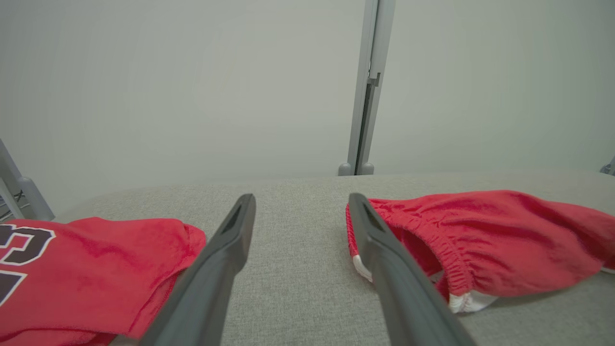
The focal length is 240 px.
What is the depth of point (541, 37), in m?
0.605
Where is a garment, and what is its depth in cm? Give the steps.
Location: (498, 243)
Endpoints: (490, 191), (498, 296)
Span in pixels = sqrt((498 - 490)^2 + (296 - 191)^2) = 105 px
True span ≈ 8.6 cm
Distance from the camera = focal length * true span / span in pixels = 240 * 8.6 / 105 = 19.7 cm
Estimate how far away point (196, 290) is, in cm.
6.0
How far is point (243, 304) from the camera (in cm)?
19.4
